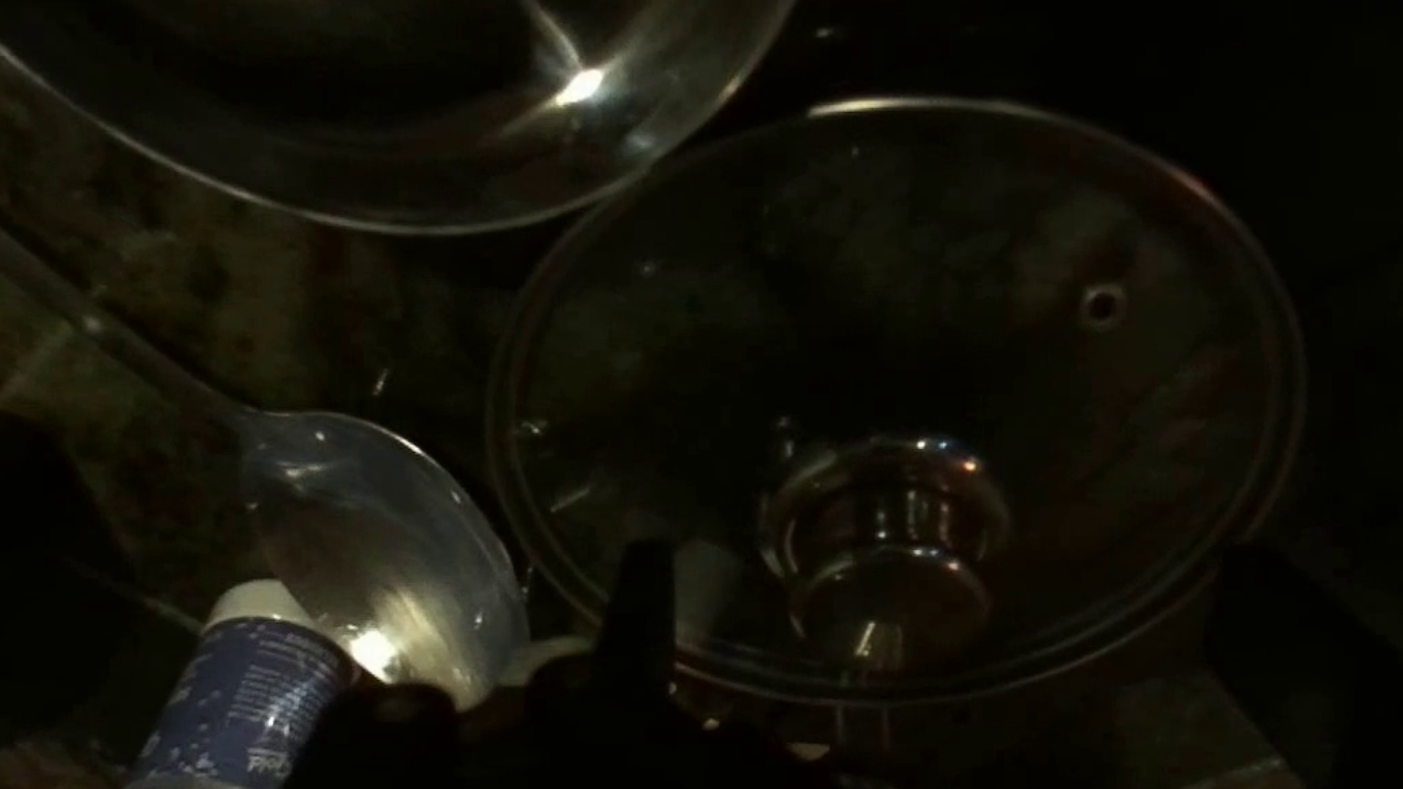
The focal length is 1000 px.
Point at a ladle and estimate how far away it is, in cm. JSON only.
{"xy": [389, 552], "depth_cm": 25.6}
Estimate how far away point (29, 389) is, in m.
0.244
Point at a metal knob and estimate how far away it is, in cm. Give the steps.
Position in the image: (887, 524)
Endpoints: (870, 674), (891, 436)
Apparent span = √((891 − 870)² + (674 − 436)²) = 239 px
Physical span ≈ 5.5 cm
Distance from the camera = focal length × physical span / apparent span = 1000 × 5.5 / 239 = 23.0 cm
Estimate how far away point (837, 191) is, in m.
0.207
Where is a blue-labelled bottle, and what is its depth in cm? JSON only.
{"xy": [238, 705], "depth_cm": 25.9}
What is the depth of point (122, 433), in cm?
25.4
